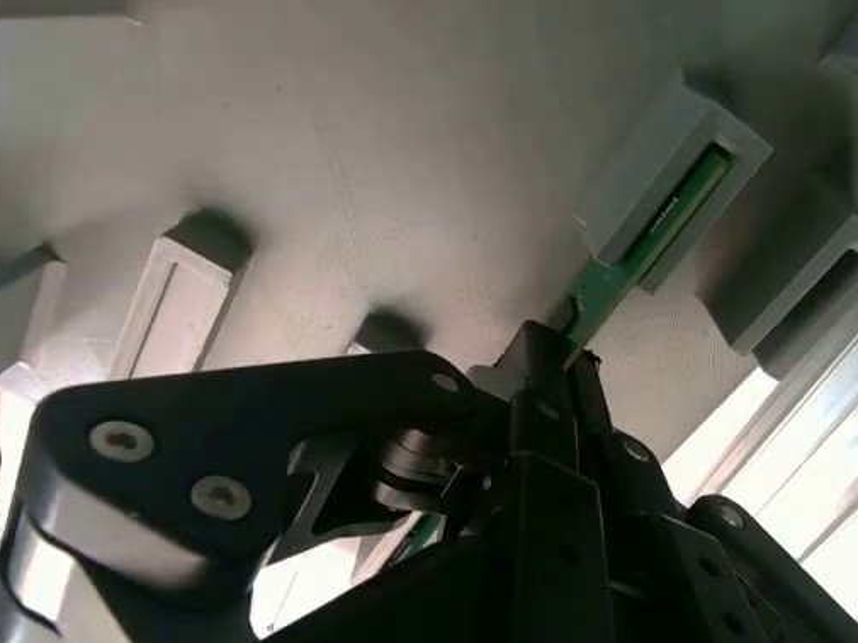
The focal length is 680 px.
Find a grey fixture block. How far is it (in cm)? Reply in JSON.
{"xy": [683, 123], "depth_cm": 12.2}
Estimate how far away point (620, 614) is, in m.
0.090
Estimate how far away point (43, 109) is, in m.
0.141
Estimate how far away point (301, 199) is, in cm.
15.0
